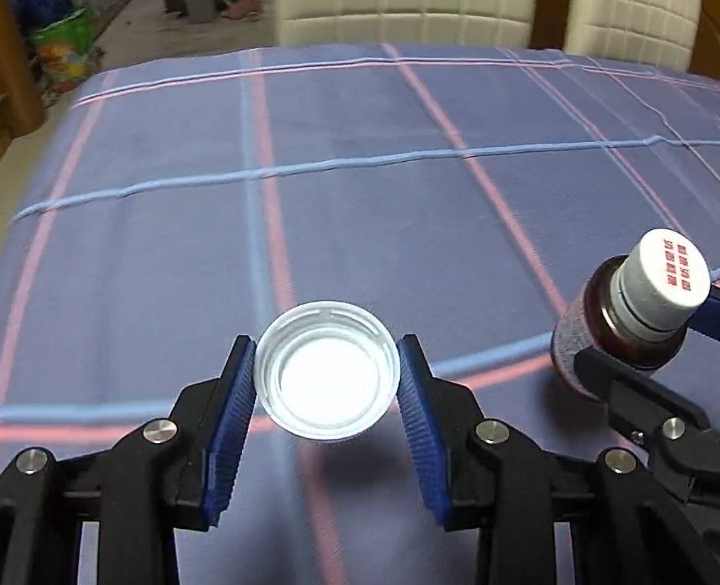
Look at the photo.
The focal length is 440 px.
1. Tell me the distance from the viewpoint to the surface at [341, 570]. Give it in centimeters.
I'd say 14.6 centimeters.
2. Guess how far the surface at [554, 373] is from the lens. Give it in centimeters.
That's 20.5 centimeters.
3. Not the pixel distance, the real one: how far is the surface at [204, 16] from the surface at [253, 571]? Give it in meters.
It's about 3.193 meters.
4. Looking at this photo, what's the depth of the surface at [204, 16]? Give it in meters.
I'd estimate 2.431 meters.
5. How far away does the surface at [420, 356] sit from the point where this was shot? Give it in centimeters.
Maybe 11.1 centimeters.
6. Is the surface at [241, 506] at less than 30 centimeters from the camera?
yes
